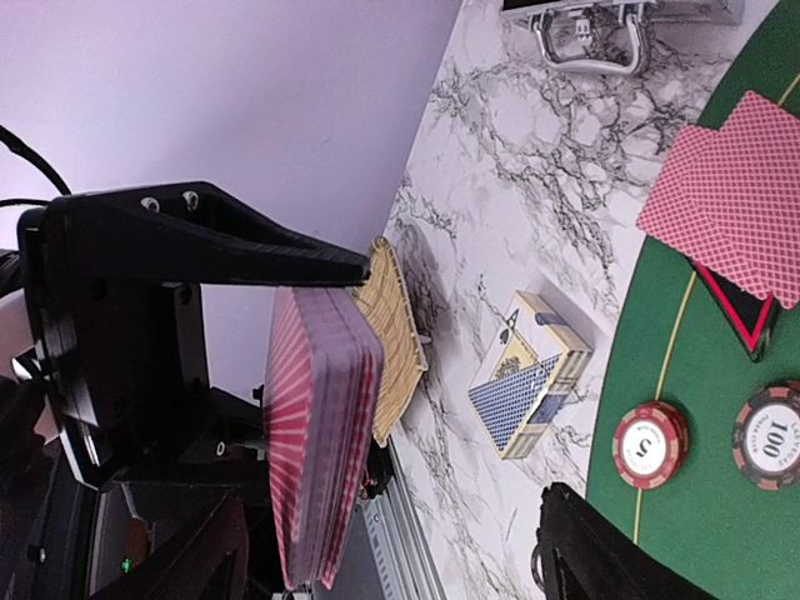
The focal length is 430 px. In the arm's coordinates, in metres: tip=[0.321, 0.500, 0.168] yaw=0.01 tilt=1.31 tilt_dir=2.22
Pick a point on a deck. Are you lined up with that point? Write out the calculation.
Deck: at (319, 438)
Spot straight below the gripper: (394, 515)
Offset right in the image ≈ 0.023 m, ignoring height (the point only appears left of the landing spot because of the viewpoint)
Offset up in the image ≈ 0.015 m
Image right, in the arm's axes = (cos(yaw), sin(yaw)) = (cos(0.01), sin(0.01)) = (1.000, 0.010)
Image up, in the arm's axes = (-sin(yaw), cos(yaw)) = (-0.010, 1.000)
Move = offset right × image right + offset up × image up = 0.023 × (1.000, 0.010) + 0.015 × (-0.010, 1.000) = (0.023, 0.015) m
Goal = tip + move = (0.321, 0.500) + (0.023, 0.015) = (0.344, 0.515) m
Length of the move = √(0.023² + 0.015²) = 0.027 m
Lined up (within 0.02 m)? 0.027 ≥ 0.02, so no
